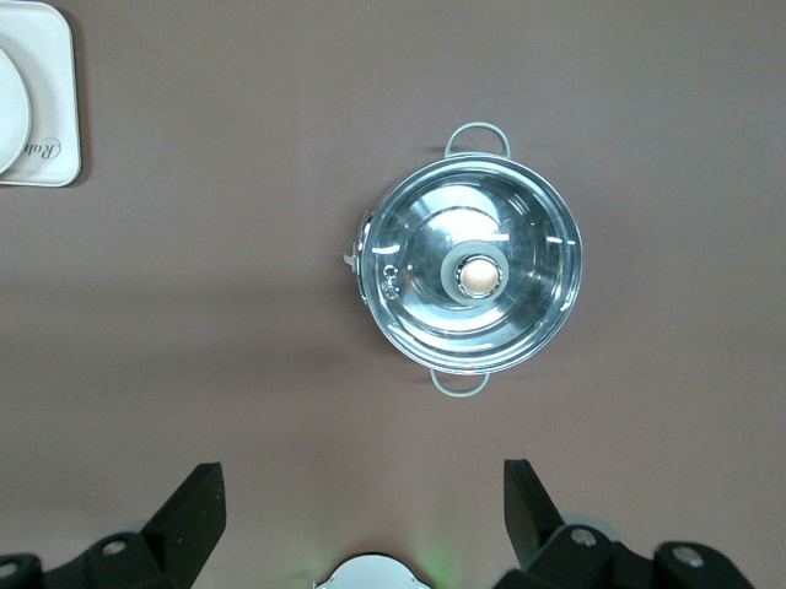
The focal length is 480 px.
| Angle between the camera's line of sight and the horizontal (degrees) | 80 |
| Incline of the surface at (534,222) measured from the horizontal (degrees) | 55 |
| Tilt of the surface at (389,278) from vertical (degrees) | 25 |
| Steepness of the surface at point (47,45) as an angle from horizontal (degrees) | 3 |
